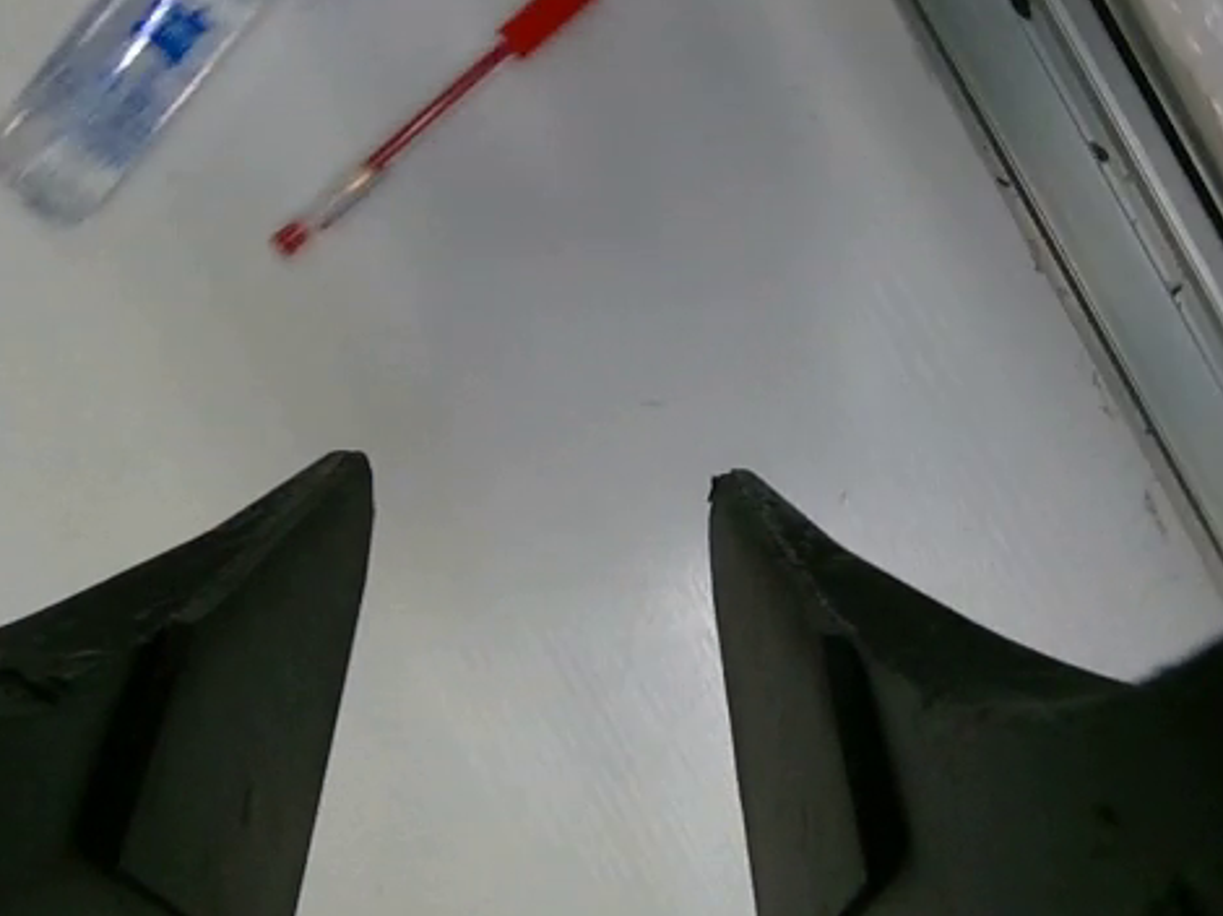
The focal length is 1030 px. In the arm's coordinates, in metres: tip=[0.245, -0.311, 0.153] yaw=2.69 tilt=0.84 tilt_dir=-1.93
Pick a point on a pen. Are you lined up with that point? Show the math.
Pen: at (461, 92)
Spot straight below the gripper: (611, 409)
Offset right in the image ≈ -0.041 m
Offset up in the image ≈ 0.087 m
Image right, in the arm's axes = (cos(yaw), sin(yaw)) = (cos(2.69), sin(2.69)) = (-0.900, 0.436)
Image up, in the arm's axes = (-sin(yaw), cos(yaw)) = (-0.436, -0.900)
Move = offset right · image right + offset up · image up = -0.041 · (-0.900, 0.436) + 0.087 · (-0.436, -0.900) = (-0.001, -0.096) m
Goal = tip + move = (0.245, -0.311) + (-0.001, -0.096) = (0.244, -0.407) m
Length of the move = √((-0.001)² + (-0.096)²) = 0.096 m
Lined up (within 0.02 m)? 0.096 ≥ 0.02, so no
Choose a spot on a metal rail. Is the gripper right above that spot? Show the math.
Metal rail: at (1047, 157)
Spot straight below the gripper: (611, 409)
Offset right in the image ≈ 0.118 m
Offset up in the image ≈ 0.070 m
Image right, in the arm's axes = (cos(yaw), sin(yaw)) = (cos(2.69), sin(2.69)) = (-0.900, 0.436)
Image up, in the arm's axes = (-sin(yaw), cos(yaw)) = (-0.436, -0.900)
Move = offset right · image right + offset up · image up = 0.118 · (-0.900, 0.436) + 0.070 · (-0.436, -0.900) = (-0.137, -0.012) m
Goal = tip + move = (0.245, -0.311) + (-0.137, -0.012) = (0.108, -0.323) m
Length of the move = √((-0.137)² + (-0.012)²) = 0.138 m
Lined up (within 0.02 m)? 0.138 ≥ 0.02, so no
